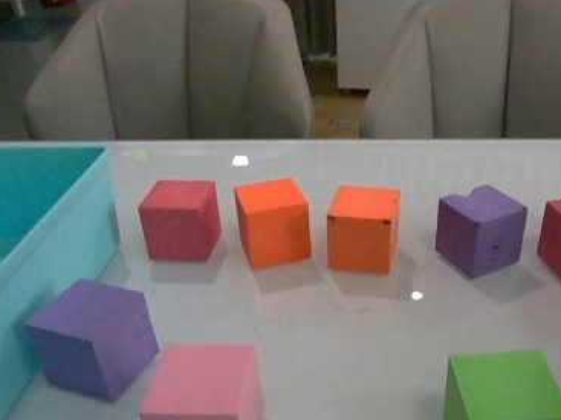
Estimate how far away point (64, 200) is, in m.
0.476
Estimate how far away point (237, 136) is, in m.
1.031
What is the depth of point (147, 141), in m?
1.023
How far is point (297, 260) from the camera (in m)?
0.599
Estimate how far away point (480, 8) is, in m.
1.032
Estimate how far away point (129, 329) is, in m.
0.444
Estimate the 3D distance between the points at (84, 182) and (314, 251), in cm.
21.6
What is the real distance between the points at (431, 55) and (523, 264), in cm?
54.2
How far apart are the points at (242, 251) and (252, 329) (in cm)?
11.6
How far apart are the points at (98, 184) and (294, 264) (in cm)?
19.5
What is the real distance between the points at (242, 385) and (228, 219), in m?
0.287
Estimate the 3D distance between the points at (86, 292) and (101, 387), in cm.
7.3
